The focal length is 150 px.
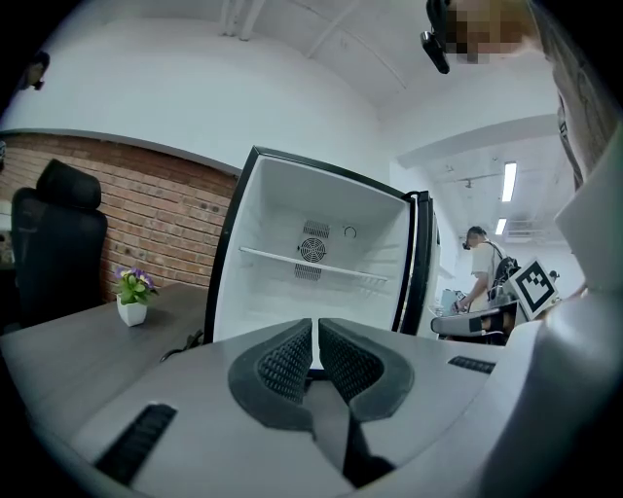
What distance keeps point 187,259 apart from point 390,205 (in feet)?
3.077

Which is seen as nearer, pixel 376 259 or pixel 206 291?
pixel 376 259

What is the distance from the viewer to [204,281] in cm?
68.9

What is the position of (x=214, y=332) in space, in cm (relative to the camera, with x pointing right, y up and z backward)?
(-18.8, -16.2, -22.9)

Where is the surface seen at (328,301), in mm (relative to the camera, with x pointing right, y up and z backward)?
(55, -179, -478)

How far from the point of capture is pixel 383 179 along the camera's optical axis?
3.488ft

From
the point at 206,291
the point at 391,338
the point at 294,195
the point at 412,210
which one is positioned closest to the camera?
the point at 391,338

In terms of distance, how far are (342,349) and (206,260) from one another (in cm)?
86.1

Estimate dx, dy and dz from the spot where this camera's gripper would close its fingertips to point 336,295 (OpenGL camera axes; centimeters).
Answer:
(7.4, -10.8, -37.5)

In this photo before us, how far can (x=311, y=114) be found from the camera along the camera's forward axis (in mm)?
906

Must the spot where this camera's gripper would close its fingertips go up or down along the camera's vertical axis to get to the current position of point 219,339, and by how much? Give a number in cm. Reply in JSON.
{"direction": "down", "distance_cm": 12.8}

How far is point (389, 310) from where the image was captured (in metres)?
0.303

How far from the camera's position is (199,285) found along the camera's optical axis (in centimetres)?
67.5

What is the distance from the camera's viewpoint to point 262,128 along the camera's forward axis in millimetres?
738

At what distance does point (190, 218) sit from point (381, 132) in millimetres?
1833

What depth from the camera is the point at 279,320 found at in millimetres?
435

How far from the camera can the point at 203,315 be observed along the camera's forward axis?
406mm

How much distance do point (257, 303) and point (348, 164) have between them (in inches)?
41.77

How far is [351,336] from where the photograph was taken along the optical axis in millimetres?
76

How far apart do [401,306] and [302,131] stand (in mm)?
1130

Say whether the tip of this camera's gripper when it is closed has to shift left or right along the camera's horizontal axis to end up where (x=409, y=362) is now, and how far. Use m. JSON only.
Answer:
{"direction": "right", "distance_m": 0.034}

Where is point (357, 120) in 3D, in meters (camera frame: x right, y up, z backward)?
(0.430, 1.218, -1.100)

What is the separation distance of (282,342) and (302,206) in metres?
0.431

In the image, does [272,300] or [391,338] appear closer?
[391,338]

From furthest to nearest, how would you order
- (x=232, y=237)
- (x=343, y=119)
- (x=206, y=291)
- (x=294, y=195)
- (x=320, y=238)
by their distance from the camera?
(x=343, y=119), (x=206, y=291), (x=320, y=238), (x=294, y=195), (x=232, y=237)

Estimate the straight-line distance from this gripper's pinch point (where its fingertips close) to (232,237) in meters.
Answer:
0.222

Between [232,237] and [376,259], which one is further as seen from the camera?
[376,259]
